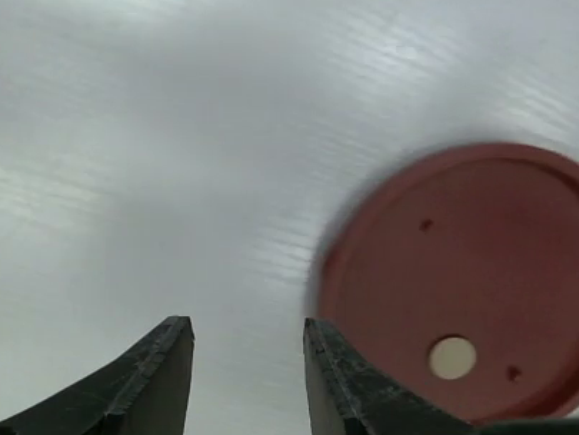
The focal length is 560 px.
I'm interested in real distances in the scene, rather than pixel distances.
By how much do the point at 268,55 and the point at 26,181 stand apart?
102mm

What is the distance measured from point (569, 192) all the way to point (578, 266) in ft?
0.122

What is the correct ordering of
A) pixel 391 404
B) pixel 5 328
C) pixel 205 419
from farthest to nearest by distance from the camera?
1. pixel 205 419
2. pixel 5 328
3. pixel 391 404

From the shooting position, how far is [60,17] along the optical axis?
0.194m

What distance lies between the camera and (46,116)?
0.203 meters

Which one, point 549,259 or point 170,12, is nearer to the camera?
point 170,12

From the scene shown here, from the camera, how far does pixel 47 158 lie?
20.7cm

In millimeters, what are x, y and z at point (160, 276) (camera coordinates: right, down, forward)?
(-53, 25, 228)

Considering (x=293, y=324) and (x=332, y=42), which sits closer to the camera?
(x=332, y=42)

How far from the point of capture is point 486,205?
0.790ft

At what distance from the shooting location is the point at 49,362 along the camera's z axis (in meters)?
0.230

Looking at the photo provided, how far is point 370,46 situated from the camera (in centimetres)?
21.5

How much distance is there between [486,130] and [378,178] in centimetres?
4.8

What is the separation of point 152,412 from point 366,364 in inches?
1.65

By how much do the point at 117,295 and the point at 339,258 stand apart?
93mm

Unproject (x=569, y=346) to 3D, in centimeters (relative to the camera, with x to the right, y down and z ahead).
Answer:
(13.5, 6.3, 26.9)

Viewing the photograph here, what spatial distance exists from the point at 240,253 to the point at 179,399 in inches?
4.04

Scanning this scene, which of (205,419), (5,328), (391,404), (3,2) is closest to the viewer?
(391,404)

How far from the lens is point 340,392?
91 millimetres

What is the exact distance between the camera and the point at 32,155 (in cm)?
20.6

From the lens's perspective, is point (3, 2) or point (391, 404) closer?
point (391, 404)

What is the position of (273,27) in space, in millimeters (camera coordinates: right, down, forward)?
(-6, -67, 207)

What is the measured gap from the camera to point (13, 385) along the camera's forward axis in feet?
0.757
